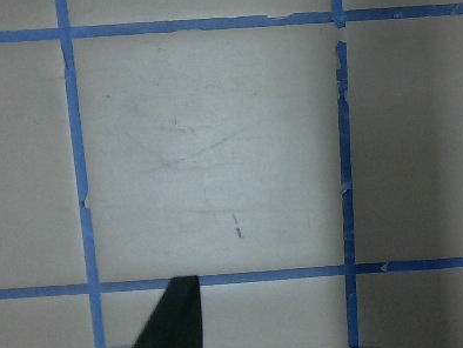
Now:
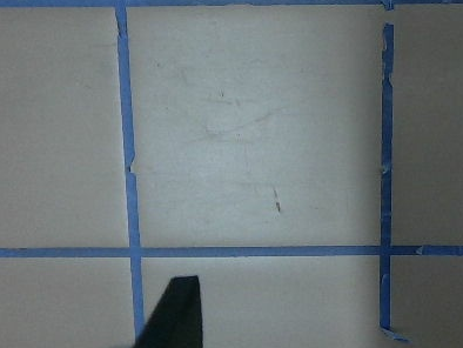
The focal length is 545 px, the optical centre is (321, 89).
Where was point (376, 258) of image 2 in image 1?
[342, 277]
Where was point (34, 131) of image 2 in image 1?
out of view
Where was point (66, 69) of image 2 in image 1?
[11, 105]
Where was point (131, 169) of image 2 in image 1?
[85, 204]
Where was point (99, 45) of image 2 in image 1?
[44, 78]
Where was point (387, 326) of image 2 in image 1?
[356, 346]
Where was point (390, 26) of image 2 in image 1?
[343, 44]
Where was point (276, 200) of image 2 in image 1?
[237, 226]
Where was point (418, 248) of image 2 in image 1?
[383, 265]
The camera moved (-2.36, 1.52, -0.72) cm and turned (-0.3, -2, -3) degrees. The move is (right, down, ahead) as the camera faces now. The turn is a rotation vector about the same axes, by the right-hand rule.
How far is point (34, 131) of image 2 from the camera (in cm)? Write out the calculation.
In image 1: out of view, so can't triangulate
Depth ≈ 50.8 cm
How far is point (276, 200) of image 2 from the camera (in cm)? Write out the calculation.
In image 1: (237, 226)
Lens distortion: small
With the camera's turn undone = (237, 226) rotated by (0.3, 2, 3) degrees = (250, 218)
Shift in x = 250 - 276 = -26 px
Pixels from centre = 250 - 321 = -71 px
Depth = (focal length · move right - pixels from centre · move ahead) / shift = (545 · (-2.36) - (-71) · (-0.72)) / (-26) = (-1286.2 - 51.12) / (-26) = -1337.32 / (-26) = 51.4 cm
